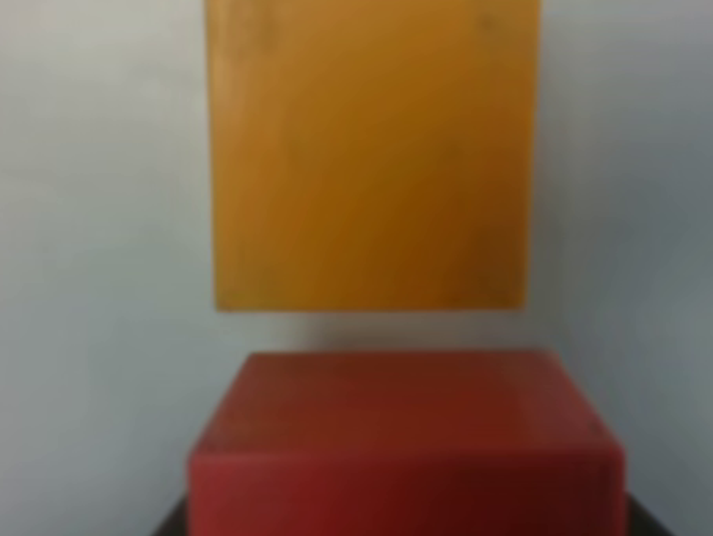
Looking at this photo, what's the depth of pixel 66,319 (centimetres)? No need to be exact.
roughly 16 centimetres

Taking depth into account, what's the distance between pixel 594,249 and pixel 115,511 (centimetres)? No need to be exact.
roughly 9 centimetres

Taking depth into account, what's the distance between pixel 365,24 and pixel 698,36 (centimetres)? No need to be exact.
roughly 7 centimetres

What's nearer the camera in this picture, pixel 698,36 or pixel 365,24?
pixel 365,24

